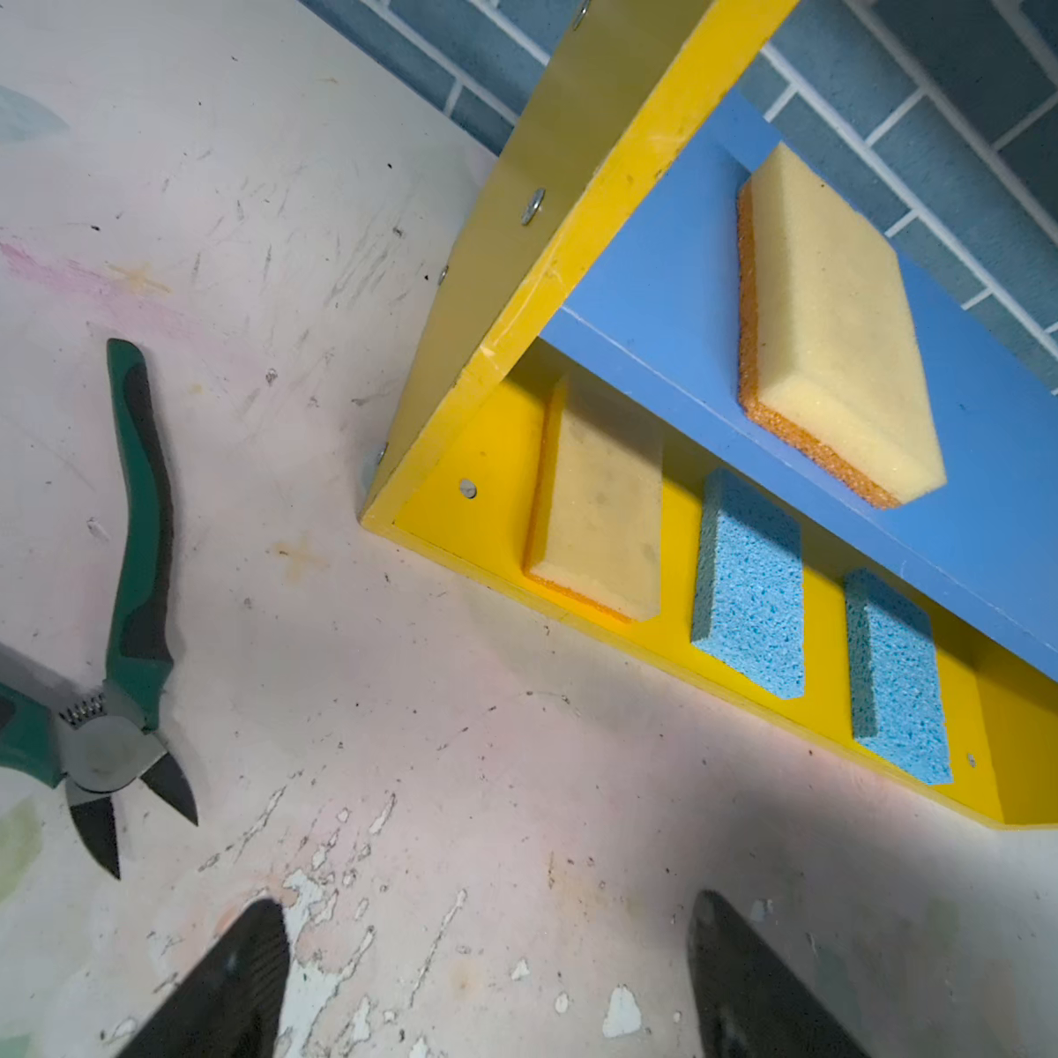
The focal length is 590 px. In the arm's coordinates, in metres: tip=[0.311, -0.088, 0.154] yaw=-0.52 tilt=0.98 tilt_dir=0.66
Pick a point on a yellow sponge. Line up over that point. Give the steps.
Yellow sponge: pixel (830, 358)
Where the gripper would land: (270, 888)
Offset right in the image ~ 0.107 m
Offset up in the image ~ 0.135 m
Image right, in the arm's axes = (cos(yaw), sin(yaw)) = (cos(-0.52), sin(-0.52)) = (0.868, -0.497)
Image up, in the arm's axes = (-sin(yaw), cos(yaw)) = (0.497, 0.868)
Move = offset right * image right + offset up * image up = 0.107 * (0.868, -0.497) + 0.135 * (0.497, 0.868) = (0.160, 0.064) m
Target = tip + move = (0.311, -0.088) + (0.160, 0.064) = (0.471, -0.024) m
Length of the move = sqrt(0.160**2 + 0.064**2) = 0.172 m
Lined up to begin with (within 0.02 m)? 0.172 >= 0.02, so no
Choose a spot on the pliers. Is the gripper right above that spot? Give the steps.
Pliers: pixel (89, 743)
Where the gripper would land: (270, 888)
Offset right in the image ~ -0.064 m
Offset up in the image ~ 0.041 m
Image right, in the arm's axes = (cos(yaw), sin(yaw)) = (cos(-0.52), sin(-0.52)) = (0.868, -0.497)
Image up, in the arm's axes = (-sin(yaw), cos(yaw)) = (0.497, 0.868)
Move = offset right * image right + offset up * image up = -0.064 * (0.868, -0.497) + 0.041 * (0.497, 0.868) = (-0.035, 0.067) m
Target = tip + move = (0.311, -0.088) + (-0.035, 0.067) = (0.276, -0.021) m
Length of the move = sqrt((-0.035)**2 + 0.067**2) = 0.076 m
Lined up (within 0.02 m)? 0.076 >= 0.02, so no
